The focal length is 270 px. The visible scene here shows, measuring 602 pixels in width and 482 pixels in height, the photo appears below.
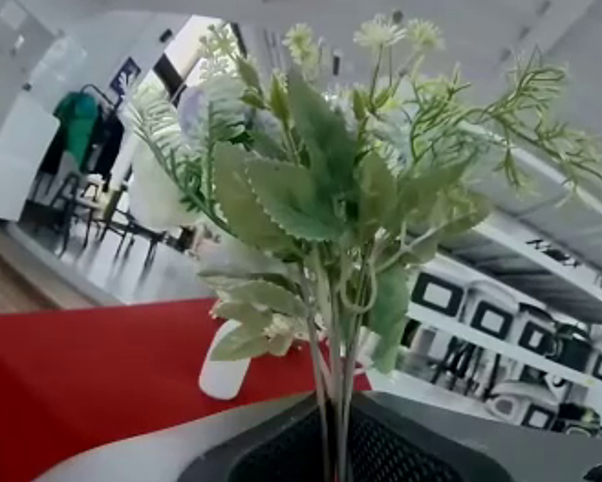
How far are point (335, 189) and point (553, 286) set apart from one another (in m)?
1.65

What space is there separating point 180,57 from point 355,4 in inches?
126.14

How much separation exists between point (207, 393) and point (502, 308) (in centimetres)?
133.1

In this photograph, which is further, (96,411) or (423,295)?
(423,295)

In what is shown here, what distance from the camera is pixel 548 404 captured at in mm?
1002

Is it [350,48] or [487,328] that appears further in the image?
[350,48]

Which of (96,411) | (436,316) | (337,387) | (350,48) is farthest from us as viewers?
(350,48)

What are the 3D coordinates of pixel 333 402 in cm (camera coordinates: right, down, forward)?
(1.1, 6.1, 9.3)

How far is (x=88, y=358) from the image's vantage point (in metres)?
0.30

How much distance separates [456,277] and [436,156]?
1.20m

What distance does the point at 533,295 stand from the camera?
55.58 inches

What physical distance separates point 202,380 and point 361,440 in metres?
0.35

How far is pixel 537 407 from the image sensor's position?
1.01 m

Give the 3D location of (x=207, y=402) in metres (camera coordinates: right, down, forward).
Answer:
(-0.131, 0.218, 0.337)

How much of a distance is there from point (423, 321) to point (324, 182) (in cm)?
101.0

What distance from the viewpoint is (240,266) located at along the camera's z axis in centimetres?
11.2

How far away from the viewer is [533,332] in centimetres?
108.8

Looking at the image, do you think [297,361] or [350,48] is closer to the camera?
[297,361]

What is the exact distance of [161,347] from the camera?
440 mm

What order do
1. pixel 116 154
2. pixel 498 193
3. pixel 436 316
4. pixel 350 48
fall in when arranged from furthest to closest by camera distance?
1. pixel 116 154
2. pixel 350 48
3. pixel 498 193
4. pixel 436 316

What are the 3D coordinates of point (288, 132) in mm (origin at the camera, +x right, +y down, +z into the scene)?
(-5, -42, 104)

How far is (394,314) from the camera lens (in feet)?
0.35

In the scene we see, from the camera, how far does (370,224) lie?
98 mm
